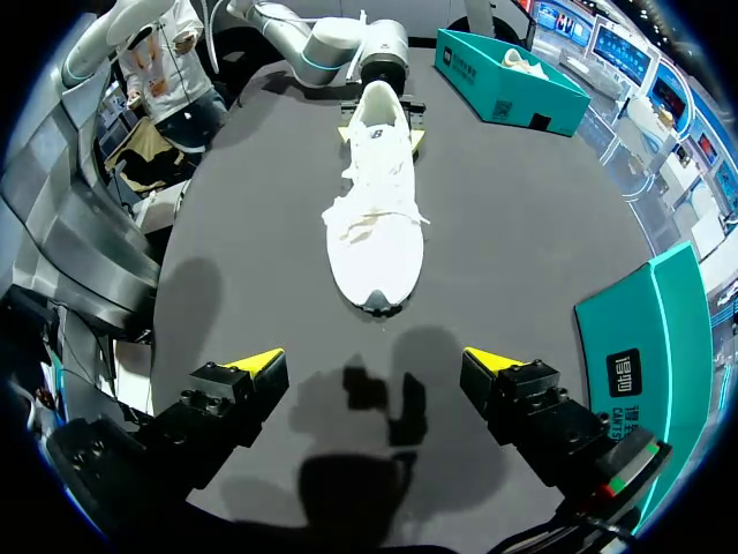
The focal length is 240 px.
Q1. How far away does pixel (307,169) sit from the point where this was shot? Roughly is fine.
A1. It's 36 cm away.

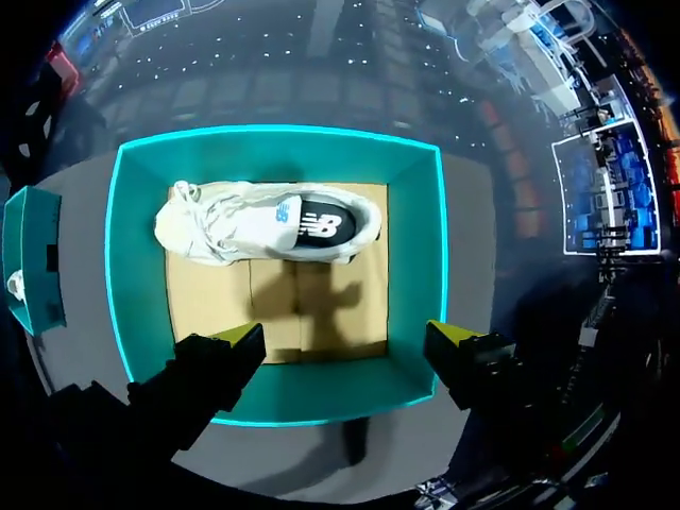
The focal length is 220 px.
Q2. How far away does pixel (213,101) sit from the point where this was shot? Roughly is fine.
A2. It's 29 cm away.

